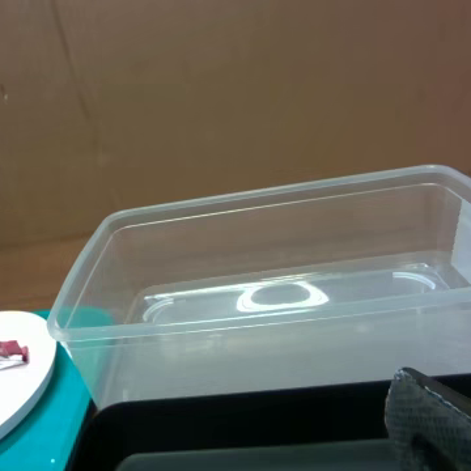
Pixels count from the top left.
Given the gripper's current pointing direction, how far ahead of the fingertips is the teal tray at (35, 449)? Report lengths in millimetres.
About 144 millimetres, forward only.
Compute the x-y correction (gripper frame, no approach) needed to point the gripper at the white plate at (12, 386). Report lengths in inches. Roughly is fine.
Go 6 inches left and 8 inches down.
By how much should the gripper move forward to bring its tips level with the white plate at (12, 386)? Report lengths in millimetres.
202 millimetres in the pointing direction.
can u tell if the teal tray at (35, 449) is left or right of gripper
Left for the teal tray at (35, 449).
